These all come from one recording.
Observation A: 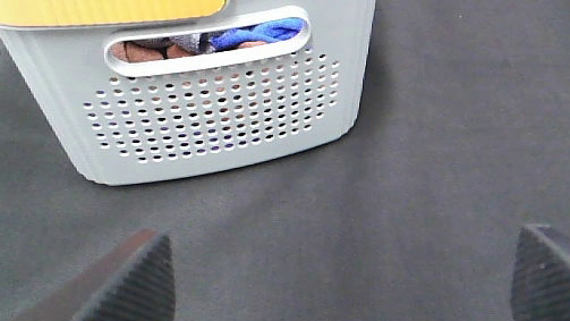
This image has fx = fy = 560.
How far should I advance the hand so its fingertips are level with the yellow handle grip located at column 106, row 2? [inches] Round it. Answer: 8 inches
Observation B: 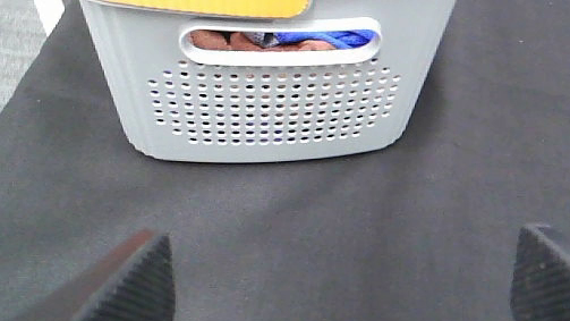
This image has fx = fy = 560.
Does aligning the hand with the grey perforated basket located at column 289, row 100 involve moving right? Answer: no
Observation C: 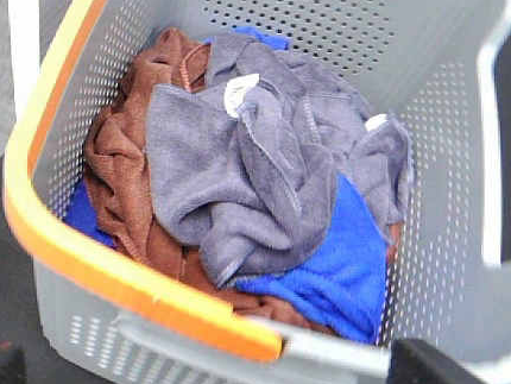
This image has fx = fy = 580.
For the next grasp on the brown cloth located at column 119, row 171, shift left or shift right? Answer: left
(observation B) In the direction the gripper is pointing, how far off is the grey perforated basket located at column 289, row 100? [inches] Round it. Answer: 10 inches
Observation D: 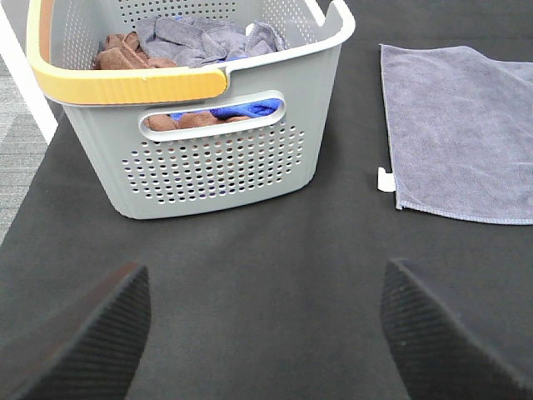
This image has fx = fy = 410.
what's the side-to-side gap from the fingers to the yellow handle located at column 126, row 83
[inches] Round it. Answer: left: 4 inches
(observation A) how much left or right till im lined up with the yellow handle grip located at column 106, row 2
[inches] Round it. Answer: left: 5 inches
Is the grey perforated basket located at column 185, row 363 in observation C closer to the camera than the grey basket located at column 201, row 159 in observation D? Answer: yes
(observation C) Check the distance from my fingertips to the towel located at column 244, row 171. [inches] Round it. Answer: 11 inches
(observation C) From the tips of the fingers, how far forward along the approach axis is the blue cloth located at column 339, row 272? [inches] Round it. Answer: 11 inches
